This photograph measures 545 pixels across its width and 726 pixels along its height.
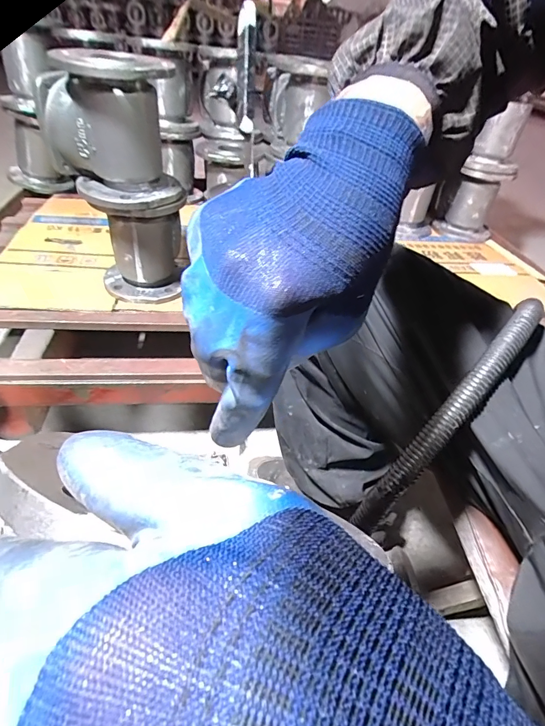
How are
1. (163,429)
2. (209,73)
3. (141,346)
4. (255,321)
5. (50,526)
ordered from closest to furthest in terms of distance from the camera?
1. (50,526)
2. (255,321)
3. (163,429)
4. (141,346)
5. (209,73)

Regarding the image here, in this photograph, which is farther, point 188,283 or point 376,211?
point 188,283

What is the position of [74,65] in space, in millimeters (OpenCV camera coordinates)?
(-262, -394, 523)

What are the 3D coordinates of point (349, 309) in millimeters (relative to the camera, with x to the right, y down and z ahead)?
(35, -24, 179)

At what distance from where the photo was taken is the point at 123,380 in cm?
66.7

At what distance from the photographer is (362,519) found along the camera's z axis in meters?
0.32

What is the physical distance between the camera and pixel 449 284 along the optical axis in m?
0.40

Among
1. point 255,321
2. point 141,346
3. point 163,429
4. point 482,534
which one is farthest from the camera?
point 141,346

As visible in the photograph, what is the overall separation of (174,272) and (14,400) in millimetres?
434

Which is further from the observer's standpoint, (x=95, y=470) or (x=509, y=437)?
(x=509, y=437)

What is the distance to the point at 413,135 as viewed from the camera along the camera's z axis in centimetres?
18.0

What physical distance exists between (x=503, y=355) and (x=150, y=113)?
70.5cm

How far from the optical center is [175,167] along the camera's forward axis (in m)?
1.24

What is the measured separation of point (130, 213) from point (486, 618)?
0.82 meters

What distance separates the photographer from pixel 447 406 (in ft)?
0.99

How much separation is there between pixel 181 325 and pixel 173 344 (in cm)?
11.6

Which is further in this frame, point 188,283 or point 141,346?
point 141,346

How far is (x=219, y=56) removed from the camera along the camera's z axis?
3.376ft

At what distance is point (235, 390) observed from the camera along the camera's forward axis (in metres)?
0.18

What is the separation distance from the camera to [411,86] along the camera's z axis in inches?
7.92

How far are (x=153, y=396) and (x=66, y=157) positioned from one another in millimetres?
444

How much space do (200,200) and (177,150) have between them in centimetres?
18.0

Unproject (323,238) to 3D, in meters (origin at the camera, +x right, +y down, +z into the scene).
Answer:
(0.021, -0.052, 0.163)
